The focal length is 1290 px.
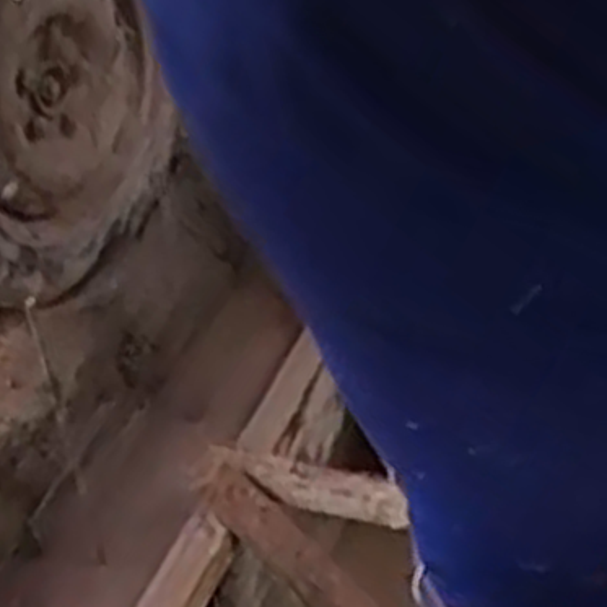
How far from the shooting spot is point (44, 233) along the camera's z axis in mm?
1716

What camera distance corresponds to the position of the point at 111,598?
1.637 meters

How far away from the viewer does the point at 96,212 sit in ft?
5.910

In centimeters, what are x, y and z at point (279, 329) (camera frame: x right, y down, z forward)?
(-3.8, 4.1, 199.7)

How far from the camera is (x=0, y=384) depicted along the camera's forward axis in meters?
1.680

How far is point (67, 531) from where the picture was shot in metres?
1.642

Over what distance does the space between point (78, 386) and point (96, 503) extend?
162 mm

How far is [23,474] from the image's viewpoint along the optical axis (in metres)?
1.614

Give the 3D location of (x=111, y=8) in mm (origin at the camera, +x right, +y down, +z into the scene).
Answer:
(-258, -391, 1769)

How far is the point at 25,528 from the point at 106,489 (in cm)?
14.0

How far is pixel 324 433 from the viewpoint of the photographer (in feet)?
6.392

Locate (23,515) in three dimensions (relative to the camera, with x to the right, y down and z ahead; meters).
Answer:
(-0.355, 0.267, 1.611)

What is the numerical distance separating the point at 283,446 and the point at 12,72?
0.582 meters

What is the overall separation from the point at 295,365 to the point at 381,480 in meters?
0.275

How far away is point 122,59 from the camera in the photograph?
1817 millimetres

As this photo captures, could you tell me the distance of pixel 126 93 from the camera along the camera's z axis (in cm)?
182.4

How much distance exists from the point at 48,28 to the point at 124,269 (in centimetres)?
34.8
